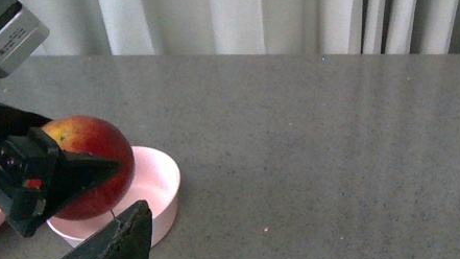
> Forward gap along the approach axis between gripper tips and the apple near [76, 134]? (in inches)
approximately 7.3 in
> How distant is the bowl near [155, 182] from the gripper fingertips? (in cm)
approximately 35.9 cm
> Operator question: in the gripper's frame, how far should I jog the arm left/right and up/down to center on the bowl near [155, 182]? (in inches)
left by 5.7 in; down by 7.9 in
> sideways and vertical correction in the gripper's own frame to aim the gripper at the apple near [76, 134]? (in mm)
left by 167 mm; down by 95 mm
